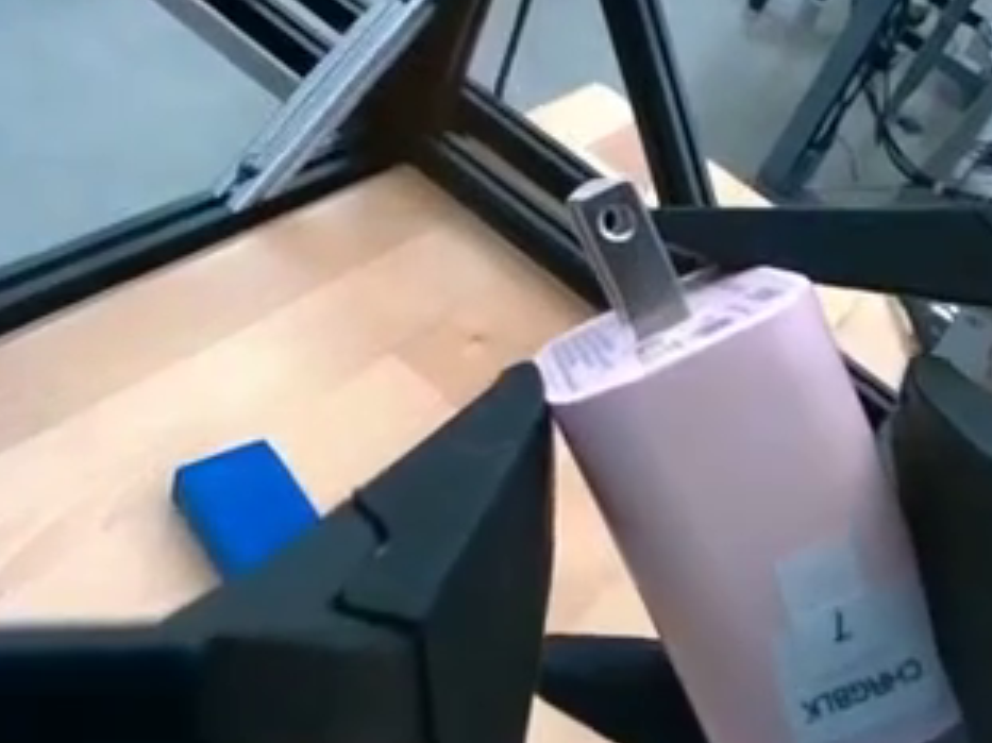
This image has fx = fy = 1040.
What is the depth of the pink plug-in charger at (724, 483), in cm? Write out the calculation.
Real size ≈ 2.6 cm
Edge pixels: (614, 535), (863, 418)
Apparent size = √((863 - 614)² + (535 - 418)²) = 275 px
Depth = focal length · real size / apparent size = 1040 · 2.6 / 275 = 9.8 cm
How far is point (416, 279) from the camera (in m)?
0.50
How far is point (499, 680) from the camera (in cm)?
7.9
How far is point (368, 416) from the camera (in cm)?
42.6
